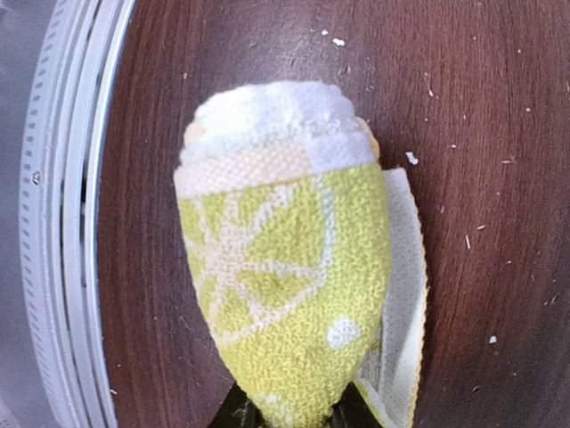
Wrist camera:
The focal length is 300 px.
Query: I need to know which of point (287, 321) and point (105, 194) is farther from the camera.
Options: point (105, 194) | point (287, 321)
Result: point (105, 194)
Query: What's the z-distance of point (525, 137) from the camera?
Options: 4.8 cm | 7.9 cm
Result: 7.9 cm
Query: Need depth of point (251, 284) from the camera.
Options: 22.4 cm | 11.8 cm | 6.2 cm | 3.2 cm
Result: 6.2 cm
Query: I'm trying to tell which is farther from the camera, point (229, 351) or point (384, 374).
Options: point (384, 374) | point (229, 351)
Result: point (384, 374)
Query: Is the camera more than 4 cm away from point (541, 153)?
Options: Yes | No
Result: Yes
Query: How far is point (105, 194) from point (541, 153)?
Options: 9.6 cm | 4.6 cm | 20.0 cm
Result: 20.0 cm
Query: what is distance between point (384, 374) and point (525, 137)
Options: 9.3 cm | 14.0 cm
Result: 9.3 cm
